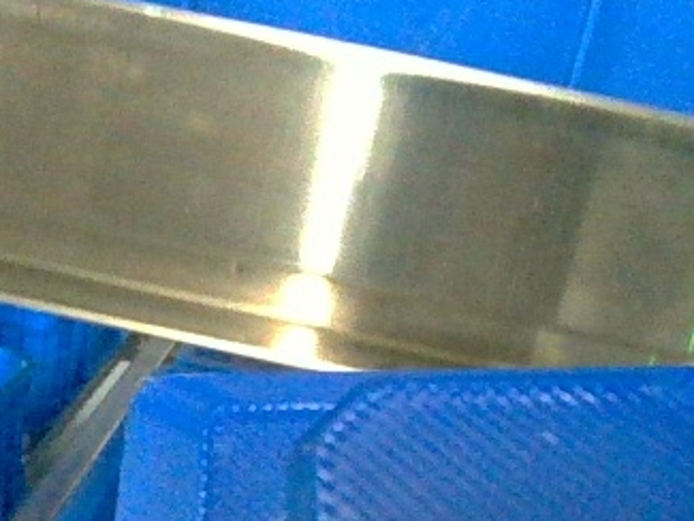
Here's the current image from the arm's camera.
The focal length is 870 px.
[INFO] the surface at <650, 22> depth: 11.2 in.
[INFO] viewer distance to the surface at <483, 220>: 10.0 in.
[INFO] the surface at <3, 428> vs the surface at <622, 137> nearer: The surface at <622, 137>.
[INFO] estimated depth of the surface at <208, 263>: 10.7 in.
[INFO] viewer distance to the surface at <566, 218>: 9.8 in.
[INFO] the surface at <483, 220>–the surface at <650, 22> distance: 3.6 in.
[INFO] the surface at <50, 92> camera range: 10.0 in.
